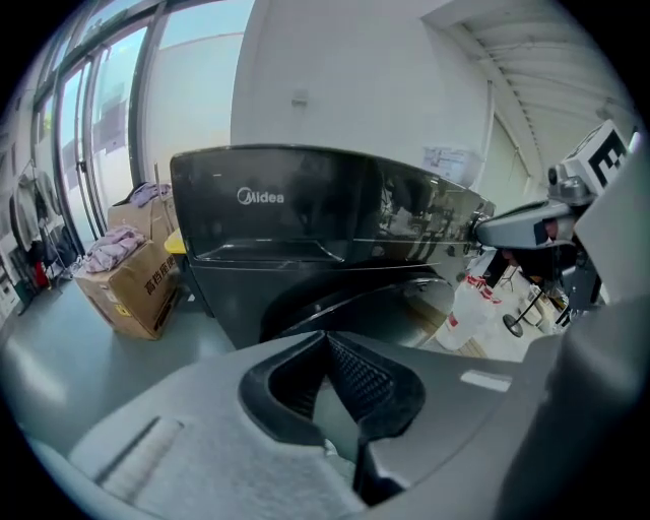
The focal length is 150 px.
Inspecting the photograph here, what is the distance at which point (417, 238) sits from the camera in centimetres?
20.1

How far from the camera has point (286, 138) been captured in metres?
0.718

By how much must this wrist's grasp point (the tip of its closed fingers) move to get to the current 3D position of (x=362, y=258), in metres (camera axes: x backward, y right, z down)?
(-0.090, 0.042, -0.054)

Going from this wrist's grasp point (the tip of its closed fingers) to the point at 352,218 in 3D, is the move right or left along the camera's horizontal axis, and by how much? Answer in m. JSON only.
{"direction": "right", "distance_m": 0.024}

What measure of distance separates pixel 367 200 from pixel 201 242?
19.3 cm

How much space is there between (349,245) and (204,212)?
0.168 meters

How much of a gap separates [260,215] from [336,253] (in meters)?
0.098

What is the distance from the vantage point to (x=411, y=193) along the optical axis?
6.43 inches

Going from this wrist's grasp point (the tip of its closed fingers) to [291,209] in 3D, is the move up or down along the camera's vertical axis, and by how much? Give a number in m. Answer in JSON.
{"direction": "up", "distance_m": 0.104}

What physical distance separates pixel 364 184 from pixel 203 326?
1.091 metres

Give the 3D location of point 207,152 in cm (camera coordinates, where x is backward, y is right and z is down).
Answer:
(-10.6, -10.9, -9.9)

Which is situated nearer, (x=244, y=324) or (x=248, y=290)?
(x=248, y=290)

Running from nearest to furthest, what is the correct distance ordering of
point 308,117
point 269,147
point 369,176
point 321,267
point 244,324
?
point 269,147, point 369,176, point 321,267, point 244,324, point 308,117

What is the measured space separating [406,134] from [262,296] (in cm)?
128.1

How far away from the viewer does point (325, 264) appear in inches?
7.57

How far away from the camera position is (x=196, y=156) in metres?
0.105

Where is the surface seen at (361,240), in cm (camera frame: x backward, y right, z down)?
(-18.6, 4.5, -2.3)

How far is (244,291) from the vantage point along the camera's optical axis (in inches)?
7.62

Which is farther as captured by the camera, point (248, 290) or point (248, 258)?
point (248, 290)

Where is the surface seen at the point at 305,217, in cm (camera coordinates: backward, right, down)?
(-15.9, -2.0, -4.4)

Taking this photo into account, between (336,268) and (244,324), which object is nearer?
(336,268)

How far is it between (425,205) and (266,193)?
192 mm

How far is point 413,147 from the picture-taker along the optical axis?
877mm

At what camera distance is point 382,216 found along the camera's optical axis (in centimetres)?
17.4

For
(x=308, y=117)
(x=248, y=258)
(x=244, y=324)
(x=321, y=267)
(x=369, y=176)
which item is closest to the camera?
(x=369, y=176)

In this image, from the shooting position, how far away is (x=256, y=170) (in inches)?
4.94

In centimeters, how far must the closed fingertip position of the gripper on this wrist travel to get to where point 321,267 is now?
9.4
